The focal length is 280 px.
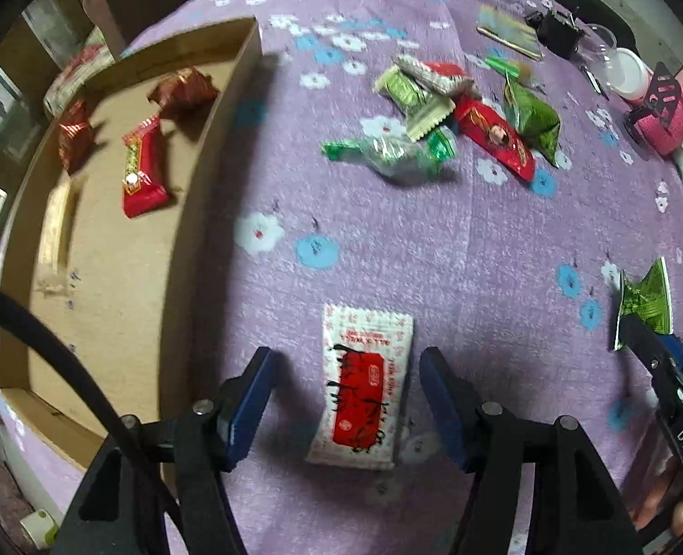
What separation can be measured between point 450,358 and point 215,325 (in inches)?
4.44

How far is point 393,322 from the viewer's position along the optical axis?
12.0cm

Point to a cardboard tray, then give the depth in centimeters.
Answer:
(121, 278), 12.5 centimeters

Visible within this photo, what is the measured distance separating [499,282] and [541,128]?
110 mm

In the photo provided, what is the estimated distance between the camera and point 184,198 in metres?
0.099

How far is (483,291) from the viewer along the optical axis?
12.7 centimetres

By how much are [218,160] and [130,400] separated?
0.142m

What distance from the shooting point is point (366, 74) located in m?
0.159

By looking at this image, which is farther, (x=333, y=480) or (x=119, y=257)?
(x=119, y=257)

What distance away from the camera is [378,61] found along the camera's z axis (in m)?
0.161

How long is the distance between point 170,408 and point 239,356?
42mm

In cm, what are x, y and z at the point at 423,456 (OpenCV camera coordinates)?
(3.9, 8.5, 11.0)

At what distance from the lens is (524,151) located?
0.138 metres

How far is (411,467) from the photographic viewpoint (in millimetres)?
109

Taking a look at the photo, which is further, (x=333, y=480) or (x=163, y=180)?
(x=163, y=180)

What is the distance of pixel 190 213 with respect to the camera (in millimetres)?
109

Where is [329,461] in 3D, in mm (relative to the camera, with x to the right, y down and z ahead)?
(-6, 81, 105)
